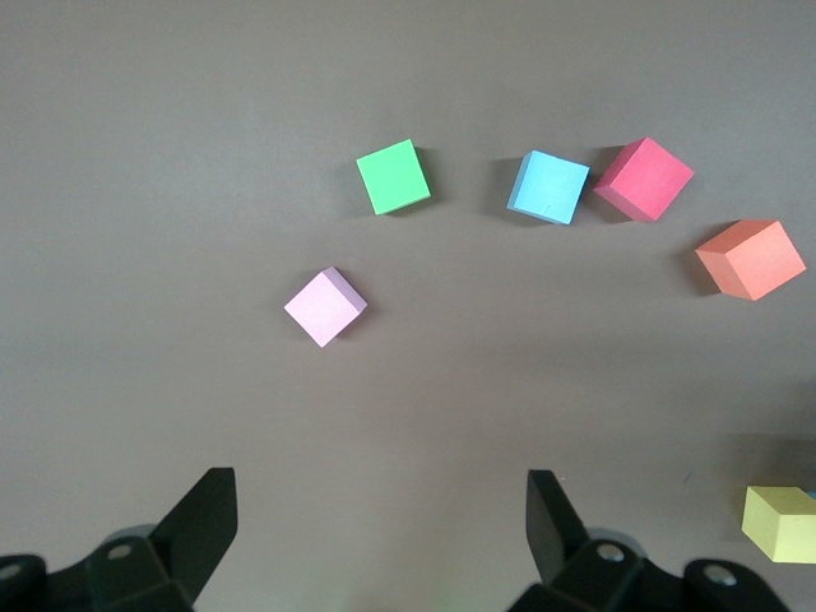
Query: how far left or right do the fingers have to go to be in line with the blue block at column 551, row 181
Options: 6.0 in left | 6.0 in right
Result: 6.0 in right
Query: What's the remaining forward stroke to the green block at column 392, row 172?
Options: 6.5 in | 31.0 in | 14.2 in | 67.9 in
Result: 14.2 in
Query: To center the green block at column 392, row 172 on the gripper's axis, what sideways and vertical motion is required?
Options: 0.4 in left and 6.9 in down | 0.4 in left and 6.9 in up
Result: 0.4 in left and 6.9 in up
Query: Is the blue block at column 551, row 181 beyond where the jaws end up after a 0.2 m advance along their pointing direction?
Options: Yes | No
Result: Yes
